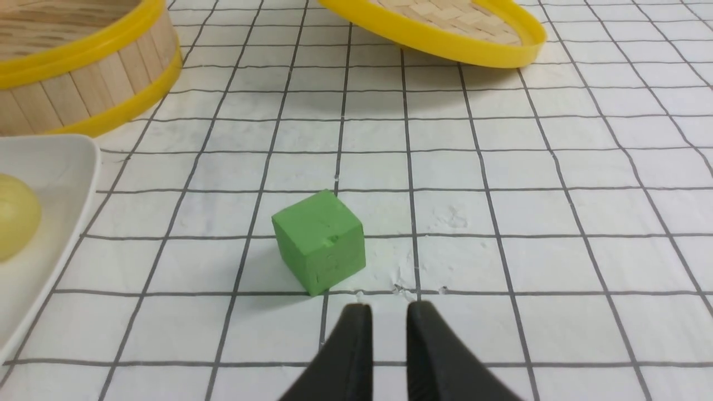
Question: depth of the cube near (318, 240)
Give it in centimetres. Number only.
Answer: 24.4

Question: Find the distance between pixel (398, 341) and the camera. Give it in centimetres. Number only.
Answer: 24.5

Question: When you look at this picture and think about how far things are from the camera, which would you say is nearer, pixel (3, 199) or pixel (121, 106)?
Answer: pixel (3, 199)

Question: Compute the depth of pixel (240, 42) in camera coordinates. Give it in centimetres. Number only.
Answer: 47.7

